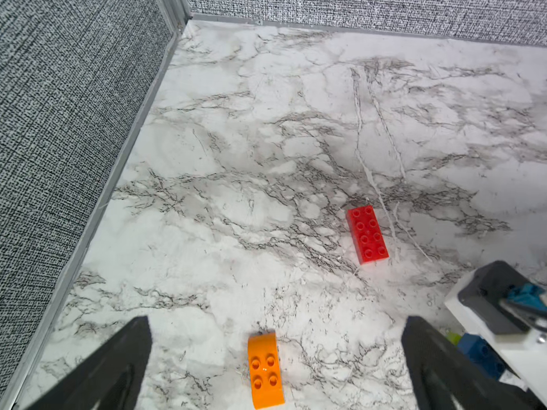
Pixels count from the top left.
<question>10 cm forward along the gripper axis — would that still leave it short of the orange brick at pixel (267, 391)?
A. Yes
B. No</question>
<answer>B</answer>
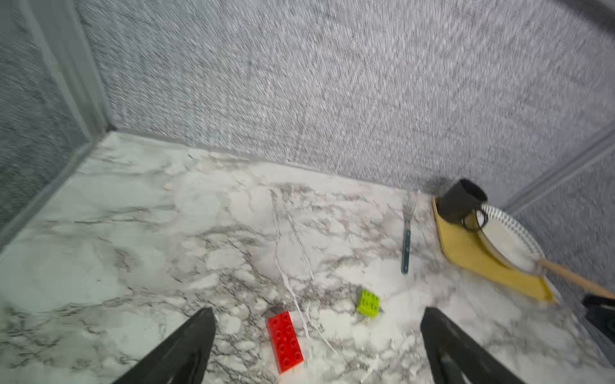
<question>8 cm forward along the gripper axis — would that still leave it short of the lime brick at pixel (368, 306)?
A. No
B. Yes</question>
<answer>B</answer>
